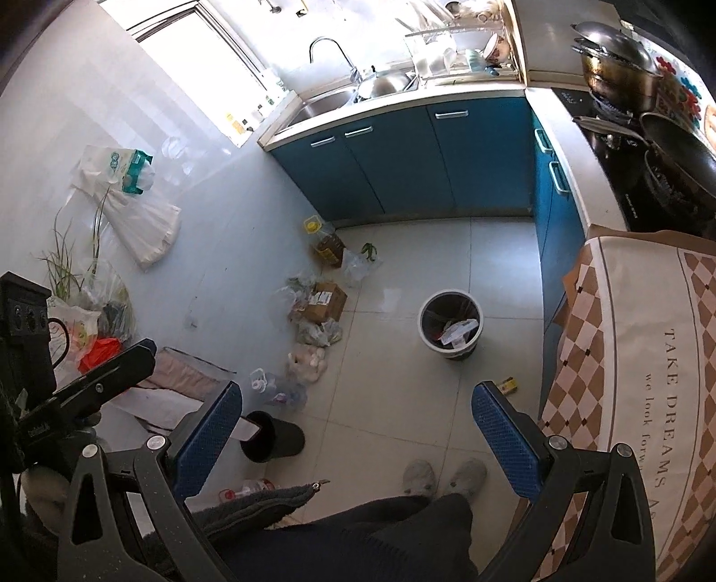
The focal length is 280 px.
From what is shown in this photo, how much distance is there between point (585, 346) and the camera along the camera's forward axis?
0.35 meters

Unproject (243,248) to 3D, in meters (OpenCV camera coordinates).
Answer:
(-0.492, -0.226, 1.142)

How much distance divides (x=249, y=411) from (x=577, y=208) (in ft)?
4.62

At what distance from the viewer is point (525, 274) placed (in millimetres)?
1108

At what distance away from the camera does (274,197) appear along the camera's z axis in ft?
4.24

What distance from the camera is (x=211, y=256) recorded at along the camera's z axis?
1.00m

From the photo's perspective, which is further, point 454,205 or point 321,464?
point 454,205

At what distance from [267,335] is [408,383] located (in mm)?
696

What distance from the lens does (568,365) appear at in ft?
1.32

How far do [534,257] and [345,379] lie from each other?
3.612 feet

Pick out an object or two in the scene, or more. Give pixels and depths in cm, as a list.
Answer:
- oil bottle (326, 241): 149.1 cm
- cardboard box (326, 300): 138.6 cm

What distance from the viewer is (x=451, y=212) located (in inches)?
54.41

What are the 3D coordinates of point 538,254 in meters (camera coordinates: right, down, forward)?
(0.890, -0.216, 1.107)

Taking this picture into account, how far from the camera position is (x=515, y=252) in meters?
1.18

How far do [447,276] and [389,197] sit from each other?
1.681ft

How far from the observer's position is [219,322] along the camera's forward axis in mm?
1042

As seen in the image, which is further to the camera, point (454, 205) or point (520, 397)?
point (454, 205)
